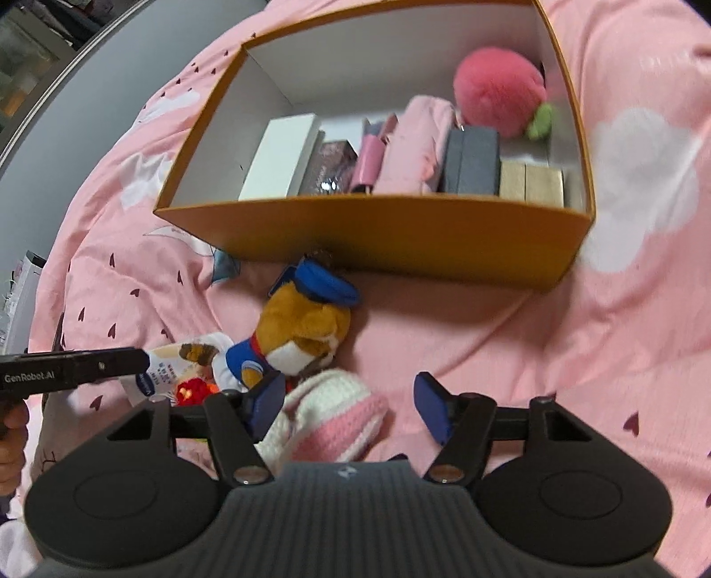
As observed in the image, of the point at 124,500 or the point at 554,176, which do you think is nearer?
the point at 124,500

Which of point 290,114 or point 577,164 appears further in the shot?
point 290,114

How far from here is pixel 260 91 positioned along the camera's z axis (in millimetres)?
314

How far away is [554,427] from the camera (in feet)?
0.235

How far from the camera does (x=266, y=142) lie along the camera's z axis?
1.057 feet

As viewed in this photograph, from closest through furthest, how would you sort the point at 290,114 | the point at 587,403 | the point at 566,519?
the point at 566,519, the point at 587,403, the point at 290,114

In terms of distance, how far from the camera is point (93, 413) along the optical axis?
0.188 meters

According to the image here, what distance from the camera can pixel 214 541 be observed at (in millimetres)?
37

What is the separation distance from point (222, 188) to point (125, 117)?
135.6 cm

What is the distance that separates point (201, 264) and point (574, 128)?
0.335 metres

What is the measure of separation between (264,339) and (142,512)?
17.4 cm

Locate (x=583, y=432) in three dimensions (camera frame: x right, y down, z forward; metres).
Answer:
(0.057, 0.032, 0.061)

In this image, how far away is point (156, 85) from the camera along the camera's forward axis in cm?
113.5

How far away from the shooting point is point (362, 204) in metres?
0.158

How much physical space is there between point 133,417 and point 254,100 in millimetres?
347

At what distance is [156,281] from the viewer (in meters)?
0.301

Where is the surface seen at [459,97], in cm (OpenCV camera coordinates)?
(9.2, -16.9, 23.2)

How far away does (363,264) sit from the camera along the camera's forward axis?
0.813 feet

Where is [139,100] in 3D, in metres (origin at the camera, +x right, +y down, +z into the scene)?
(-0.957, -0.905, 1.090)

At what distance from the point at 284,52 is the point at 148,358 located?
1.056ft

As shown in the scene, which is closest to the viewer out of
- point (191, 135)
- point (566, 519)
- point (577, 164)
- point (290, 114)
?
point (566, 519)

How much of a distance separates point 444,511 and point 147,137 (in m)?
0.574

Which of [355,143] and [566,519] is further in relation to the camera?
[355,143]
